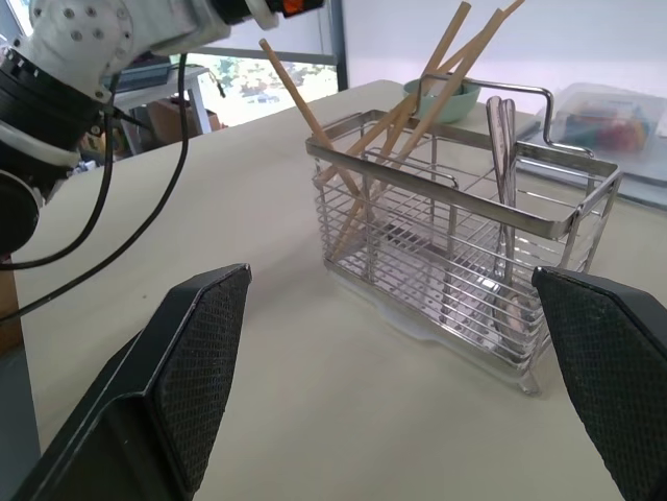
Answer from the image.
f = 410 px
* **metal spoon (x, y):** (500, 158)
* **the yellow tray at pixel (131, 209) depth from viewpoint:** no yellow tray visible
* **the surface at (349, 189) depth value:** 34.2 cm
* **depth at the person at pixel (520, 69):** not in view
